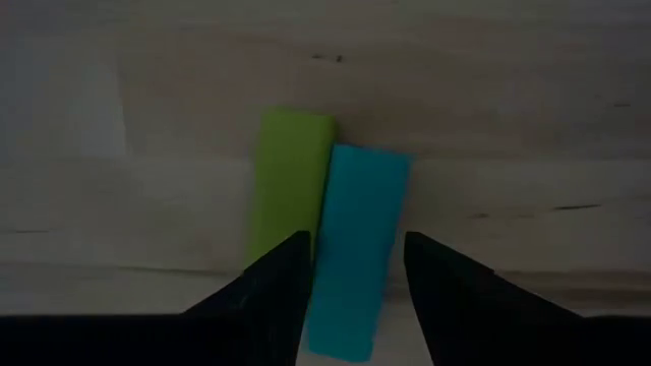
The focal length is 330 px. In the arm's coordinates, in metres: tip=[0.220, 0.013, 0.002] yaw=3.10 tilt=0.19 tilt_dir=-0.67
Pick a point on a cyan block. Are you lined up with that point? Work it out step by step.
Cyan block: pixel (354, 244)
Spot straight below the gripper: (359, 241)
Gap right in the image ≈ -0.002 m
Gap up in the image ≈ -0.001 m
Image right, in the arm's axes = (cos(yaw), sin(yaw)) = (cos(3.10), sin(3.10)) = (-0.999, 0.042)
Image up, in the arm's axes = (-sin(yaw), cos(yaw)) = (-0.042, -0.999)
Move = gap right × image right + gap up × image up = -0.002 × (-0.999, 0.042) + (-0.001) × (-0.042, -0.999) = (0.002, 0.001) m
New position = tip + move = (0.220, 0.013) + (0.002, 0.001) = (0.222, 0.014) m
Length of the move = √(0.002² + 0.001²) = 0.002 m
Lined up (within 0.02 m)? 0.002 < 0.02, so yes
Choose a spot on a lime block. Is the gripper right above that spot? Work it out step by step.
Lime block: pixel (285, 188)
Spot straight below the gripper: (359, 241)
Gap right in the image ≈ -0.027 m
Gap up in the image ≈ 0.016 m
Image right, in the arm's axes = (cos(yaw), sin(yaw)) = (cos(3.10), sin(3.10)) = (-0.999, 0.042)
Image up, in the arm's axes = (-sin(yaw), cos(yaw)) = (-0.042, -0.999)
Move = gap right × image right + gap up × image up = -0.027 × (-0.999, 0.042) + 0.016 × (-0.042, -0.999) = (0.026, -0.017) m
New position = tip + move = (0.220, 0.013) + (0.026, -0.017) = (0.246, -0.004) m
Length of the move = √(0.026² + (-0.017)²) = 0.031 m
Lined up (within 0.02 m)? 0.031 ≥ 0.02, so no
